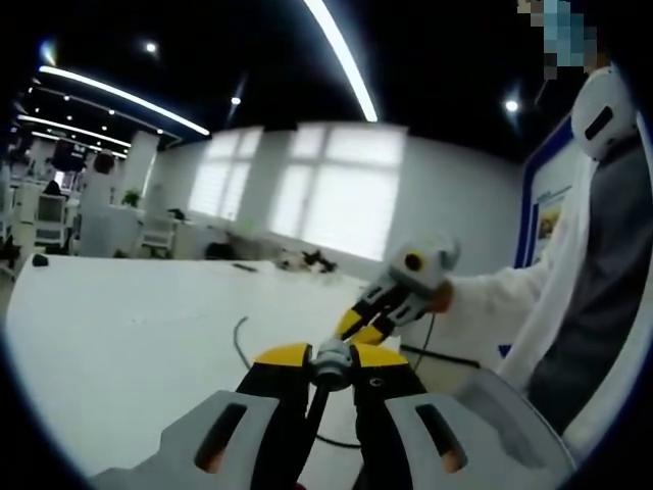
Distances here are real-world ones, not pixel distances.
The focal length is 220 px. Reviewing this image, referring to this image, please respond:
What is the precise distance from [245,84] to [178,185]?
8.533 ft

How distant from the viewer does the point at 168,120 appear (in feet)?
9.680

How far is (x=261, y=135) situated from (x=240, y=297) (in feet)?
9.785

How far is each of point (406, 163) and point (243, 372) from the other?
248.6 centimetres

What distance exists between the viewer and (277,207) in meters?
2.796

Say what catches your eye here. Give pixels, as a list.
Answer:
- small grey cable gland (332,359)

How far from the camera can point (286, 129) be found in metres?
2.811

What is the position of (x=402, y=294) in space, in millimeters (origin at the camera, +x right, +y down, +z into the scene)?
(100, 65, 278)

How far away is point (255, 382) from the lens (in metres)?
0.065

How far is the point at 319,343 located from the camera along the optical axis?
0.635 m

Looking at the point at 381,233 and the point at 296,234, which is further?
the point at 296,234

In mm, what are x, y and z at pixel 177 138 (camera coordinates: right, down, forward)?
(-3459, -2462, 3544)

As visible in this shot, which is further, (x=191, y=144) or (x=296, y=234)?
(x=191, y=144)

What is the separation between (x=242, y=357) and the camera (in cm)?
44.6

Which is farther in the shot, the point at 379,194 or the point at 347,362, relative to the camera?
the point at 379,194

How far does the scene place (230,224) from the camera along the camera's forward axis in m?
3.048

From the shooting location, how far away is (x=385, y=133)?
92.43 inches

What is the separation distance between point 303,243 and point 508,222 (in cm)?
248.9
